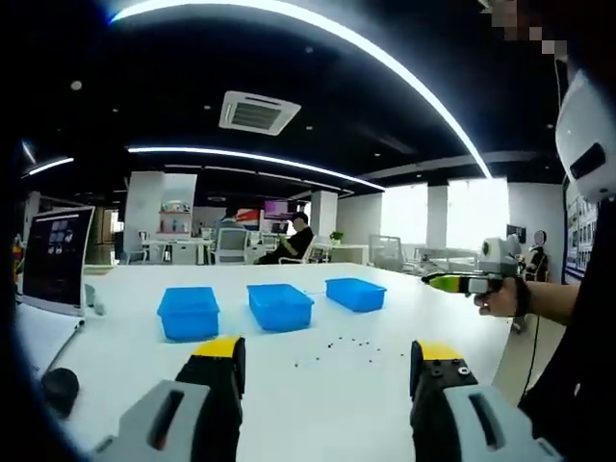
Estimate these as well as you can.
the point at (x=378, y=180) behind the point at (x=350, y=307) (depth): 14 feet
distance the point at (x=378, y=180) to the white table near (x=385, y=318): 17 feet
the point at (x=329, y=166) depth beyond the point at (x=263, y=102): 8 feet
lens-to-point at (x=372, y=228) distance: 18 feet
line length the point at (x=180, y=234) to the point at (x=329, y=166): 11 feet
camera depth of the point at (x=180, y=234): 11 feet
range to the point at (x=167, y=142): 8 feet
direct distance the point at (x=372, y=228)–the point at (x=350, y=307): 17 feet
